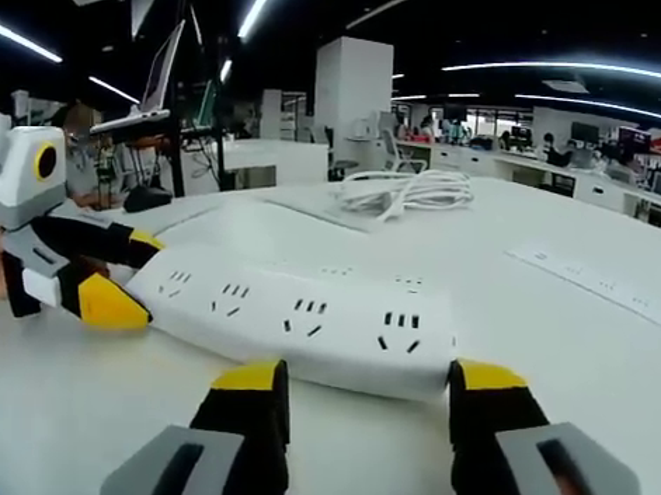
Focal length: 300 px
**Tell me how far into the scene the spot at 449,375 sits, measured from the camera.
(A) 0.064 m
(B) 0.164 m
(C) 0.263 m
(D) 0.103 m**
(D)

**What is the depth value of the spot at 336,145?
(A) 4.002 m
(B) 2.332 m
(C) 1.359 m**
(A)

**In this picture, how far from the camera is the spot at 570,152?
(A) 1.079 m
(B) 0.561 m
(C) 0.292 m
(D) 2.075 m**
(D)

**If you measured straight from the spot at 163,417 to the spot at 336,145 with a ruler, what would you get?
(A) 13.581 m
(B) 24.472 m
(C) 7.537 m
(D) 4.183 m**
(D)

